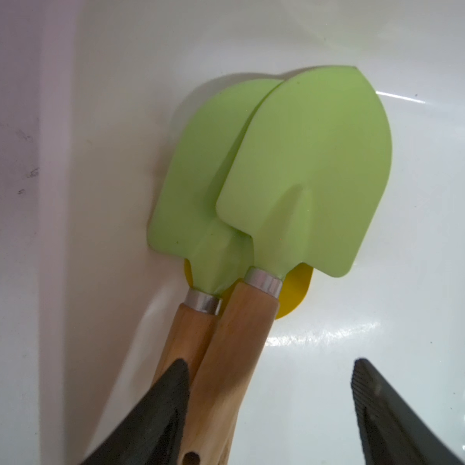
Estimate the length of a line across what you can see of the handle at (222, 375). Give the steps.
True size ≈ 2.2 cm
Opposite edges: (200, 367), (247, 385)
Apparent size = √((247 − 200)² + (385 − 367)²) = 50 px
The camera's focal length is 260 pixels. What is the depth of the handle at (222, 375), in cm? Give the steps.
Distance = focal length × true size ÷ apparent size = 260 × 2.2 ÷ 50 = 11.4 cm
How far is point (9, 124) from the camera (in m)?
0.13
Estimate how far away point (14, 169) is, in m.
0.13
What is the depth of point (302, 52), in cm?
13.1
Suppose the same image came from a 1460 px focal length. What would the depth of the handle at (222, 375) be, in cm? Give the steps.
Distance = focal length × true size ÷ apparent size = 1460 × 2.2 ÷ 50 = 64.2 cm
